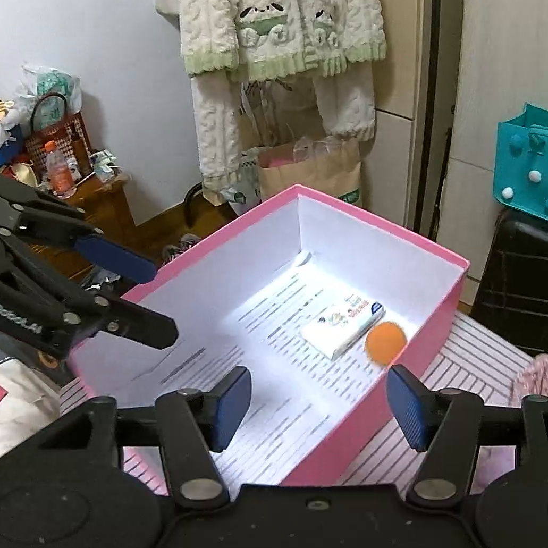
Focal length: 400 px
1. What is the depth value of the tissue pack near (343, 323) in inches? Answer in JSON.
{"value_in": 14.9}
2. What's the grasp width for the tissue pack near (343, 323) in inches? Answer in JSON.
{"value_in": 1.7}
